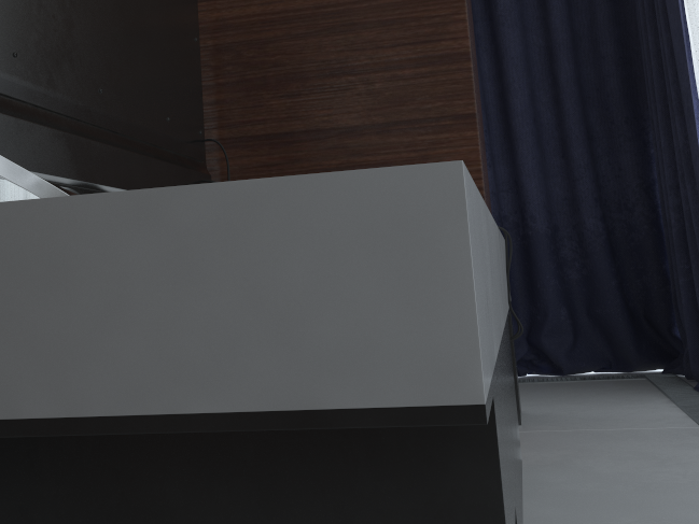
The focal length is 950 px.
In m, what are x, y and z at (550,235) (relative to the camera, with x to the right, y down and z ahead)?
(0.77, -0.11, 3.75)

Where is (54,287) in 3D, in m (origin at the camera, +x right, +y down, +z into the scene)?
(-0.25, 0.02, 0.81)

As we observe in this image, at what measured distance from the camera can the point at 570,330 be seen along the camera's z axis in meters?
3.74

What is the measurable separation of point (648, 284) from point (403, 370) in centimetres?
315

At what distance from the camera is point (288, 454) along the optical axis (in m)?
0.96

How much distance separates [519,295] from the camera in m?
3.85

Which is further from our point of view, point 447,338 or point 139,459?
point 139,459

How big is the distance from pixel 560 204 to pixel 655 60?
0.72 meters

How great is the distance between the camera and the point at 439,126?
2.18m

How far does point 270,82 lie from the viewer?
2.25m

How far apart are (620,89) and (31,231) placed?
3.25m

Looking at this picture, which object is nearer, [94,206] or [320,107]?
[94,206]

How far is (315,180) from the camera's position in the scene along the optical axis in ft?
2.54

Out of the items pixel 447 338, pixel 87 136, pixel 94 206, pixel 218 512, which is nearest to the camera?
pixel 447 338

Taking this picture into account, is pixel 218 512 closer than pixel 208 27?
Yes

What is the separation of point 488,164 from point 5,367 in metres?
3.10

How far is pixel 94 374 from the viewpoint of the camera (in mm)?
806

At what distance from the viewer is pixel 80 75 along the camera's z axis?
1477mm

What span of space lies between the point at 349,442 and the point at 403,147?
1.33 meters

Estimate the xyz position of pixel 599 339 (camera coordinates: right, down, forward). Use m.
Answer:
(0.95, 0.29, 3.79)

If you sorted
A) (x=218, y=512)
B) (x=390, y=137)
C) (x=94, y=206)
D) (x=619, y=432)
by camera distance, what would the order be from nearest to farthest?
(x=94, y=206) < (x=218, y=512) < (x=390, y=137) < (x=619, y=432)

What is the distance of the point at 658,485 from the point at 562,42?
7.36ft

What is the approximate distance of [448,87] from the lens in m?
2.18
